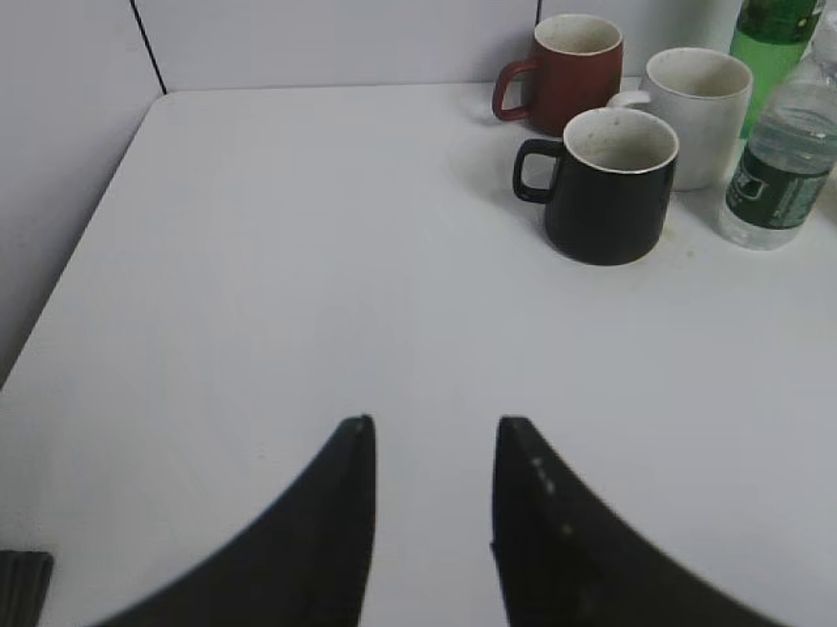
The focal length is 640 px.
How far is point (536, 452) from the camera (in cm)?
10.1
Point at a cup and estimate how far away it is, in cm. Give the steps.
Position in the image: (573, 62)
Endpoints: (523, 60), (617, 88)
Apparent size = sqrt((617 - 523)**2 + (88 - 60)**2) = 98 px
Actual size ~ 8.9 cm
Depth = focal length * actual size / apparent size = 640 * 8.9 / 98 = 58.1 cm
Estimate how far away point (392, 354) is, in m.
0.435
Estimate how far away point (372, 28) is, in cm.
64.5
